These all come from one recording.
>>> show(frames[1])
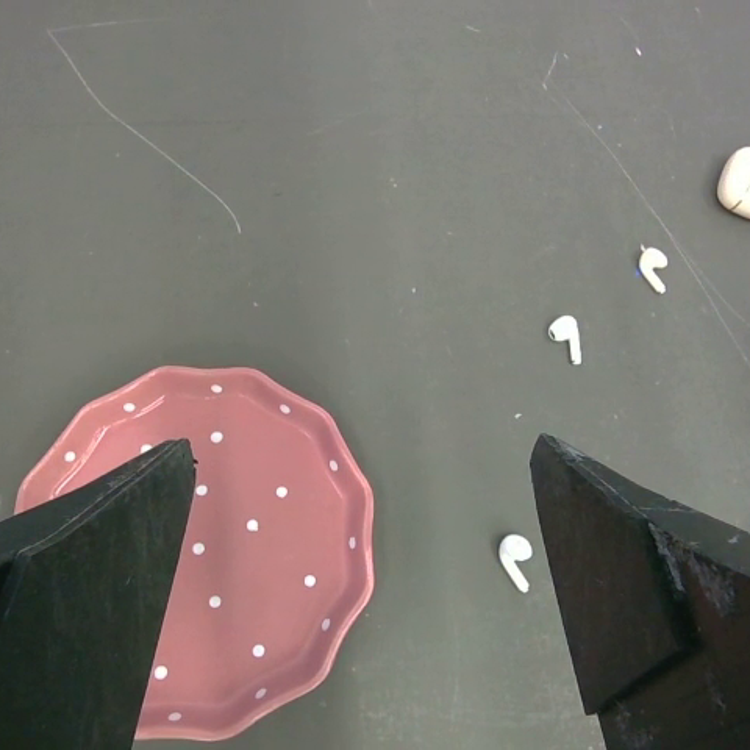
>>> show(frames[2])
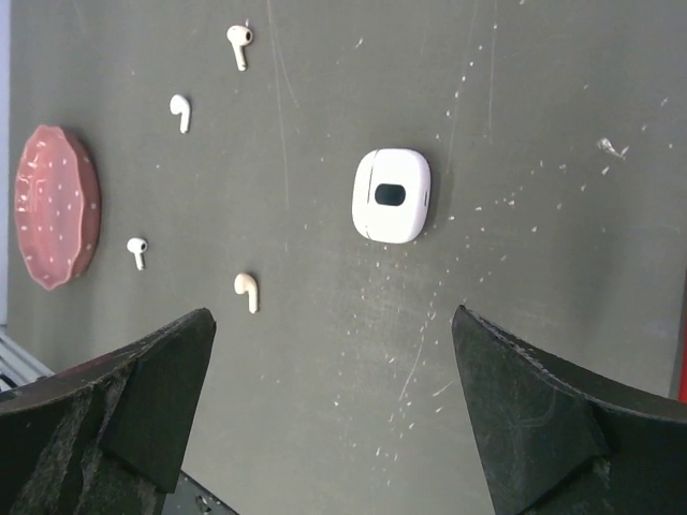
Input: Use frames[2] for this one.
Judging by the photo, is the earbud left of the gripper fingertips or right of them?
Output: left
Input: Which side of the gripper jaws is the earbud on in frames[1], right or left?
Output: right
